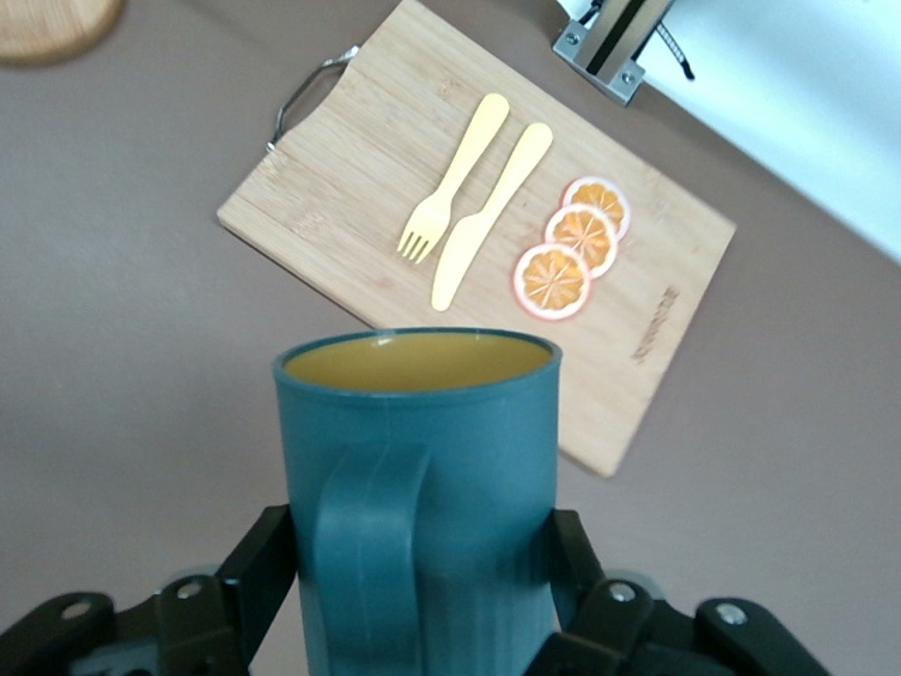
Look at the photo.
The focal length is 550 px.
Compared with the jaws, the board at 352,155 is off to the left.
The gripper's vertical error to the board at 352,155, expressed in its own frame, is 7.0 in up.
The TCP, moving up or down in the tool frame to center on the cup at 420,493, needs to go 1.3 in up.
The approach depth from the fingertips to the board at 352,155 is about 9.7 in.
